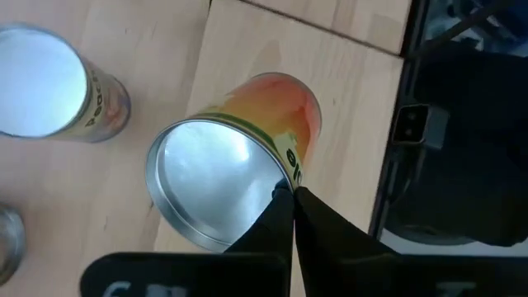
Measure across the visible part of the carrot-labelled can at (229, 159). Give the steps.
Actual size ~ 9.9 cm
Opposite edges: (165, 215), (309, 90)
Size in the image = sqrt((309 - 165)**2 + (215 - 90)**2) = 191 px
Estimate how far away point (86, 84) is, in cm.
16.4
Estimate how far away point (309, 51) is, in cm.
25.1
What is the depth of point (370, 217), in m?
0.27
